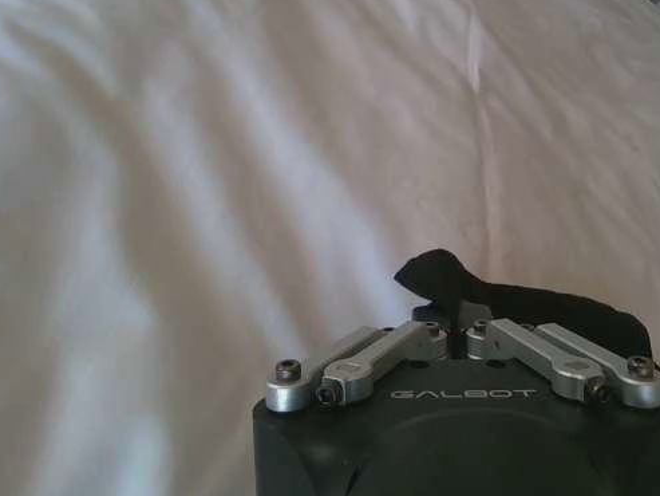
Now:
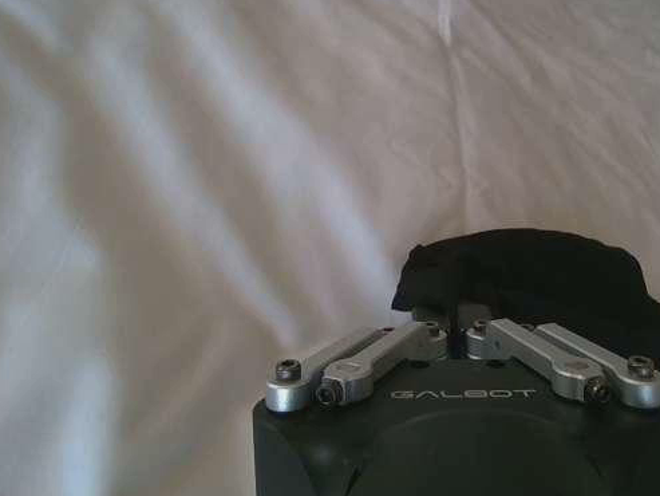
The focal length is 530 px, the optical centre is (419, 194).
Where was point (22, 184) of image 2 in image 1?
[82, 238]
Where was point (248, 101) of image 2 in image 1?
[288, 152]
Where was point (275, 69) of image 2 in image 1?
[313, 118]
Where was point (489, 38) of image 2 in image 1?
[514, 85]
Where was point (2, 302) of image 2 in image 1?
[65, 360]
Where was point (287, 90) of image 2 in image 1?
[324, 141]
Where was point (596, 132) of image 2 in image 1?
[612, 187]
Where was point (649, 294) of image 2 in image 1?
[655, 361]
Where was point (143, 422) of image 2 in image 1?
[190, 487]
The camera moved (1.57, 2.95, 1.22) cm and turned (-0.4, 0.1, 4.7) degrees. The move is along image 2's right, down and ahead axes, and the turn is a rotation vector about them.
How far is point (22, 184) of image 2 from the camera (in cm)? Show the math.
In image 1: (82, 238)
Lens distortion: small
With the camera's turn undone = (82, 238) rotated by (0.4, -0.1, -4.7) degrees = (86, 262)
Parallax in y = 262 − 184 = 78 px
Pixels from centre = 262 − 194 = 68 px
Depth = (focal length × move down − pixels from centre × move ahead) / parallax = (530 × 2.95 − 68 × 1.22) / 78 = (1563.5 − 82.96) / 78 = 1480.54 / 78 = 19.0 cm
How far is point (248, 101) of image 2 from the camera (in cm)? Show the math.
In image 1: (288, 152)
Lens distortion: small
With the camera's turn undone = (288, 152) rotated by (0.4, -0.1, -4.7) degrees = (284, 159)
Parallax in y = 159 − 101 = 58 px
Pixels from centre = 159 − 194 = -35 px
Depth = (focal length × move down − pixels from centre × move ahead) / parallax = (530 × 2.95 − (-35) × 1.22) / 58 = (1563.5 − (-42.7)) / 58 = 1606.2 / 58 = 27.7 cm
